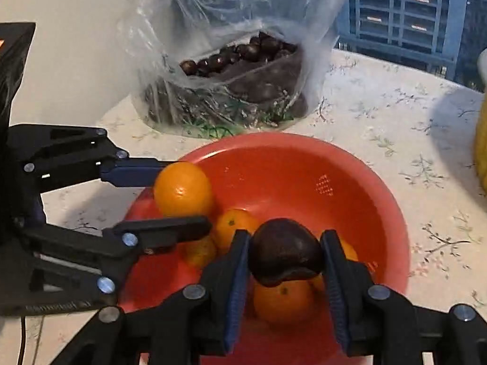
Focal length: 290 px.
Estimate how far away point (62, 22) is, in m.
0.360
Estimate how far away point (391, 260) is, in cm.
15.2
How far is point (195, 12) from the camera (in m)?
0.315
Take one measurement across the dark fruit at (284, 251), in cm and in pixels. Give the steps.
Real span ≈ 2.5 cm
Edge pixels: (277, 218), (291, 280)
Span in pixels = √((291 − 277)² + (280 − 218)²) = 64 px
